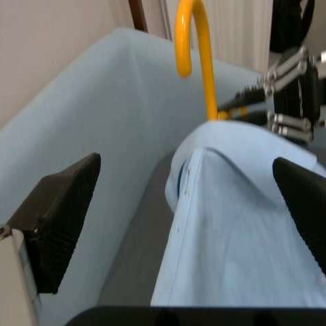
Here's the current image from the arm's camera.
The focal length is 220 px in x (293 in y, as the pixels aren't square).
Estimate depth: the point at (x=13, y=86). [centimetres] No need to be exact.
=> 52 cm from the camera.
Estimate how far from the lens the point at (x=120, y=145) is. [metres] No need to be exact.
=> Somewhere near 0.68 m.
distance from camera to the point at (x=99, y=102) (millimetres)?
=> The depth is 606 mm.
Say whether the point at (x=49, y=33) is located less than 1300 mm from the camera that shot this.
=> Yes
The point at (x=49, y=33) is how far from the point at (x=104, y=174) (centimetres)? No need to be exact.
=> About 32 cm.
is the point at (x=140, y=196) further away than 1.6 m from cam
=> No
